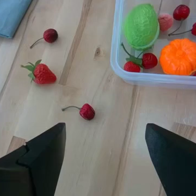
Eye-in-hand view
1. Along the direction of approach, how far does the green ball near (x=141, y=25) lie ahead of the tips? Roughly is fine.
The remaining forward travel before the fingers are even with the green ball near (x=141, y=25) is 16 centimeters.
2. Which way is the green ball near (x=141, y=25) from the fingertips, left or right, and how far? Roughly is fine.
The left-right offset of the green ball near (x=141, y=25) with respect to the end effector is 6 centimeters to the right.
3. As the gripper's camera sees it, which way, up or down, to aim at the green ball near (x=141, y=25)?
To aim directly at the green ball near (x=141, y=25), the end effector must shift, in its own camera frame, up.
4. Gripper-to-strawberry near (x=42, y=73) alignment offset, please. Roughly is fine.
Pointing the fingers straight at the strawberry near (x=42, y=73) calls for a shift of 8 centimeters to the left and 0 centimeters up.
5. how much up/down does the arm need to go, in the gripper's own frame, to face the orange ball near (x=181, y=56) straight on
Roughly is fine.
Viewed through the wrist-mounted camera, the orange ball near (x=181, y=56) is displaced vertically from the gripper's boresight by 3 centimeters up.
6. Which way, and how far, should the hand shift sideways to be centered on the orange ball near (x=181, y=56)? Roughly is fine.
Relative to the jaws, the side-to-side position of the orange ball near (x=181, y=56) is 11 centimeters to the right.
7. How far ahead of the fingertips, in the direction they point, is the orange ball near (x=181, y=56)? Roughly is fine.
The forward distance from the fingertips along the gripper's pointing direction to the orange ball near (x=181, y=56) is 14 centimeters.
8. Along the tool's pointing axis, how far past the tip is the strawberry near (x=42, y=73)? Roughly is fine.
The approach-axis offset between the TCP and the strawberry near (x=42, y=73) is 17 centimeters.
